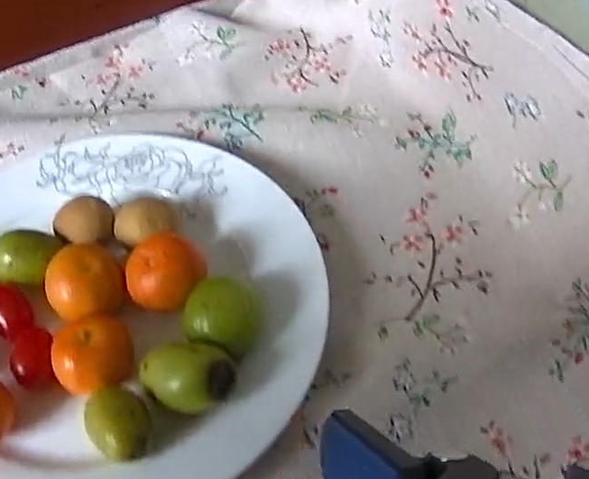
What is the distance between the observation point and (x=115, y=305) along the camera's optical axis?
26.1cm

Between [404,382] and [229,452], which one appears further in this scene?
[404,382]

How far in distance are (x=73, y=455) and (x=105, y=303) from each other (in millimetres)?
61

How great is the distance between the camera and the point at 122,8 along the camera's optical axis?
1.261ft

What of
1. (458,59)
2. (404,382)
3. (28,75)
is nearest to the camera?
(404,382)

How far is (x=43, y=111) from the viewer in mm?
366

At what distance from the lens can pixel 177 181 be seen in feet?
1.033

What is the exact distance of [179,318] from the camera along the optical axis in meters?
0.269

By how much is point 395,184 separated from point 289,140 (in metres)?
0.058

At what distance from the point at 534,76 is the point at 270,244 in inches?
5.33

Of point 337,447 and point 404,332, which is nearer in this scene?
point 337,447

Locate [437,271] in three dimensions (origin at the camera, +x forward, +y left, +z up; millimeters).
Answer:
(287, -63, -14)

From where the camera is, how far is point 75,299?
254 millimetres

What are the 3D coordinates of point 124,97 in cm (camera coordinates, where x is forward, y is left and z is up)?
(37.2, 9.5, 8.2)

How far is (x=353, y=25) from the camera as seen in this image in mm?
382

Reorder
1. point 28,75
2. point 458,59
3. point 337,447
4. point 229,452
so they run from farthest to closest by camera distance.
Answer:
point 28,75 > point 458,59 > point 229,452 > point 337,447

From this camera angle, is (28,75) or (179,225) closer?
(179,225)

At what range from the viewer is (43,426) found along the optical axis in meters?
0.240

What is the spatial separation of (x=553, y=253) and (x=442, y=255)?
0.050m

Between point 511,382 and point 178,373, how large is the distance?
0.419 ft

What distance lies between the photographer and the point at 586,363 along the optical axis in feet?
0.828

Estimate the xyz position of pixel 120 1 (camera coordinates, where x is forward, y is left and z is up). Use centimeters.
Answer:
(38.0, 10.0, 14.6)

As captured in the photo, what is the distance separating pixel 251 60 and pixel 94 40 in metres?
0.100
